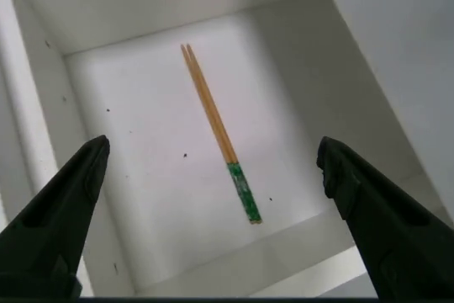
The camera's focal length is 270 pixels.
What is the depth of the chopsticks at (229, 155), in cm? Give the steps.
Actual size ≈ 24.4 cm
Edges: (184, 44), (257, 223)
Size in pixels = √((257 − 184)² + (223 − 44)²) = 193 px
Depth = focal length × actual size ÷ size in pixels = 270 × 24.4 ÷ 193 = 34.1 cm
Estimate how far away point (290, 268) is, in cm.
19.0
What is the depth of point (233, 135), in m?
0.338
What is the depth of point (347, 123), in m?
0.357
